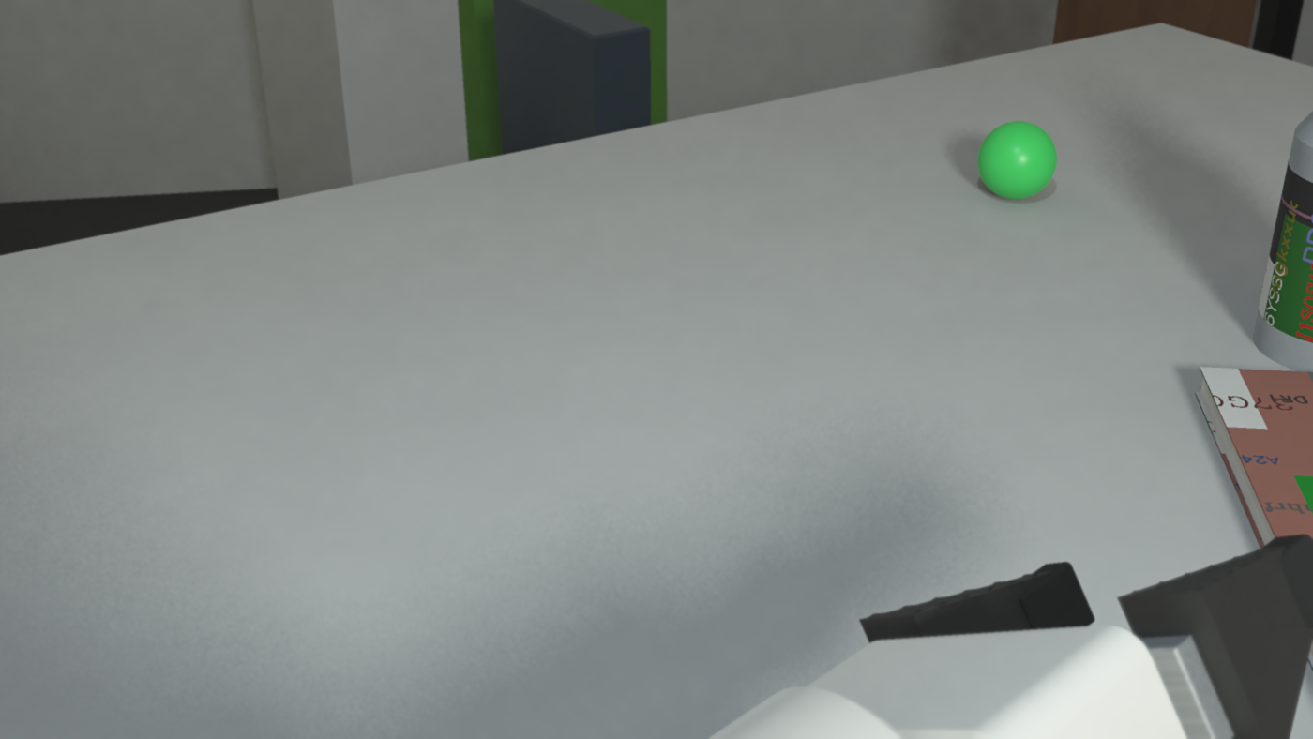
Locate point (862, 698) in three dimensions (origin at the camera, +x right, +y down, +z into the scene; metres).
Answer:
(0.043, 0.069, 0.312)

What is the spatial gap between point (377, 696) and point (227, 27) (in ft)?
9.699

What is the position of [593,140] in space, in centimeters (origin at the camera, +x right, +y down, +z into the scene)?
(-3.9, -14.2, 92.0)

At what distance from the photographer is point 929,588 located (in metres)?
0.511

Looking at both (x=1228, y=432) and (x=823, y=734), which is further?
(x=1228, y=432)

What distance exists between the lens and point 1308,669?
0.472m

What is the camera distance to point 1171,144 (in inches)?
35.71

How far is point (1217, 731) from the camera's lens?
0.285 metres

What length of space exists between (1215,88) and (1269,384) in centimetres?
46.0

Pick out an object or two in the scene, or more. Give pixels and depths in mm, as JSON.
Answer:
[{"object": "ball", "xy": [1017, 159], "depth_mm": 802}]

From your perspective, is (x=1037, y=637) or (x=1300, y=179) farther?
(x=1300, y=179)

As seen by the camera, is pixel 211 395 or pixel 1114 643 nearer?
pixel 1114 643

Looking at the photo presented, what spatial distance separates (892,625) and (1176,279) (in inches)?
17.25

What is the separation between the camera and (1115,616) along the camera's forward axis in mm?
496

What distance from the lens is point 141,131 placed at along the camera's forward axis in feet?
10.676

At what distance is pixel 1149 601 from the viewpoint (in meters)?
0.292

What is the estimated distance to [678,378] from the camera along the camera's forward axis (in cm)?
64.6
